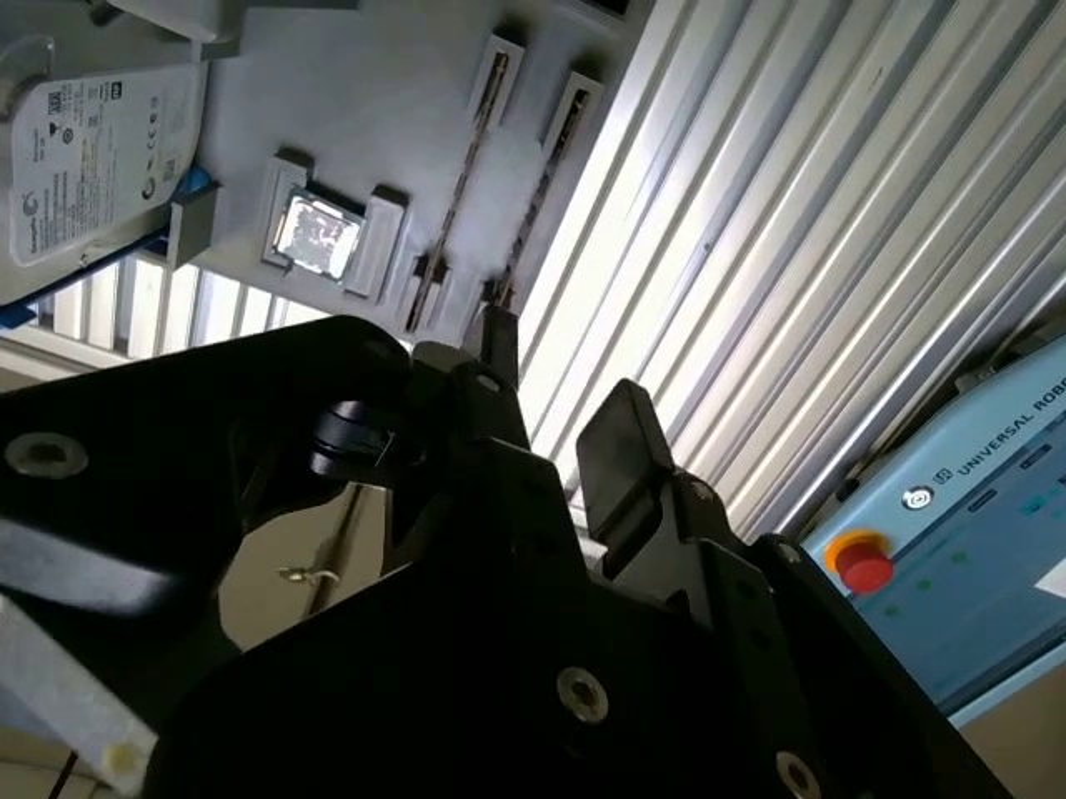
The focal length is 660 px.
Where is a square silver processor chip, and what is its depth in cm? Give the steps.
Position in the image: (317, 240)
Edge pixels: (281, 220), (354, 249)
Span in the image = sqrt((354 - 281)^2 + (249 - 220)^2) = 79 px
True span: about 3.6 cm
Depth = focal length * true span / span in the image = 660 * 3.6 / 79 = 30.1 cm
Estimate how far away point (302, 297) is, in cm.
34.5
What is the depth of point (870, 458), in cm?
40.2
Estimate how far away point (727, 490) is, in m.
0.415
